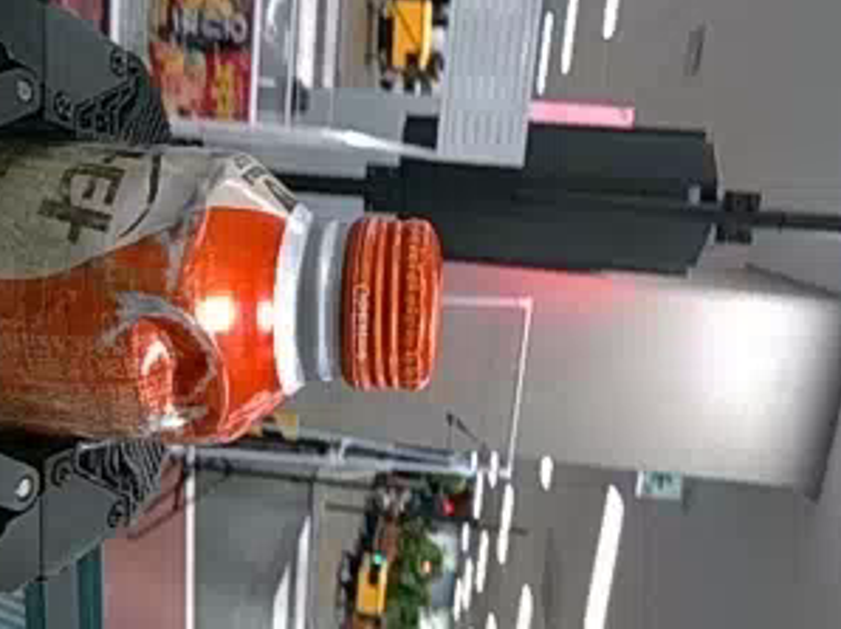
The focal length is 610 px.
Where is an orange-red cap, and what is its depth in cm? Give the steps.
Location: (390, 255)
Opposite edges: (392, 218), (392, 387)
Size in pixels = 387 - 218 = 169 px
Physical size: about 3.7 cm
Distance = focal length * physical size / size in pixels = 610 * 3.7 / 169 = 13.4 cm
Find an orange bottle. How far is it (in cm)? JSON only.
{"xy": [125, 294], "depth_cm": 11.1}
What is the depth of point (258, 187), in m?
0.127
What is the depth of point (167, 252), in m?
0.112
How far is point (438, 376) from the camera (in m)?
2.221
